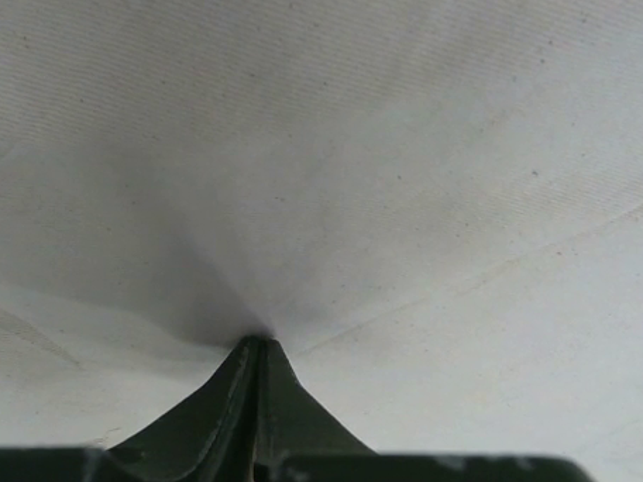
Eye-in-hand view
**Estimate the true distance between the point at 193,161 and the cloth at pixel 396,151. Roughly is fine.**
0.04 meters

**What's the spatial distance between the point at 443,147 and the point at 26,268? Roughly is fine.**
0.09 meters

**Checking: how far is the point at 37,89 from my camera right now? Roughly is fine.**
0.08 meters

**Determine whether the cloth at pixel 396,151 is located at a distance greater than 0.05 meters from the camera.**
yes

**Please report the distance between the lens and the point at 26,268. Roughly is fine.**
0.11 meters

